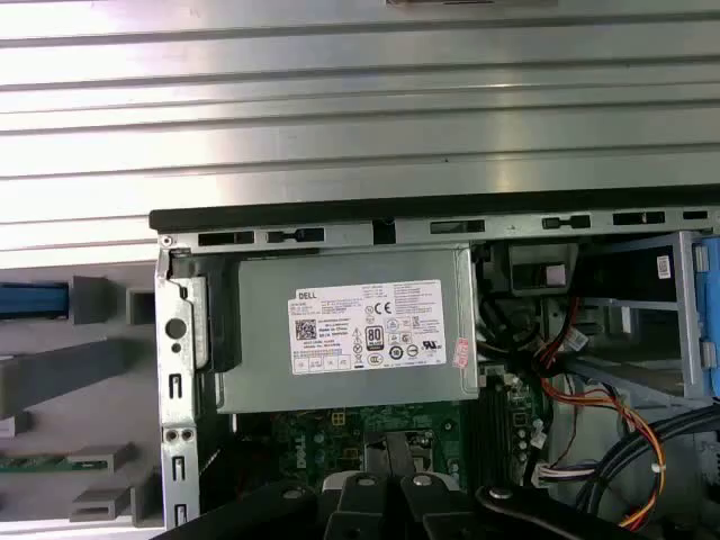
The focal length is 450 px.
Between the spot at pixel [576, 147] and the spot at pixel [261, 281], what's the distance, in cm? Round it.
32 cm.
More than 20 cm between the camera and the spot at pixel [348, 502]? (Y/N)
N.
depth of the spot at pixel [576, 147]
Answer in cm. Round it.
39 cm.
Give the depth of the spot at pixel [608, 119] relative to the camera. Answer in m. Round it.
0.39 m.
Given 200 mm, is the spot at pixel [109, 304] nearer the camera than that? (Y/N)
N.
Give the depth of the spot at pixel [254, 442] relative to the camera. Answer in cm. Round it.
33 cm.
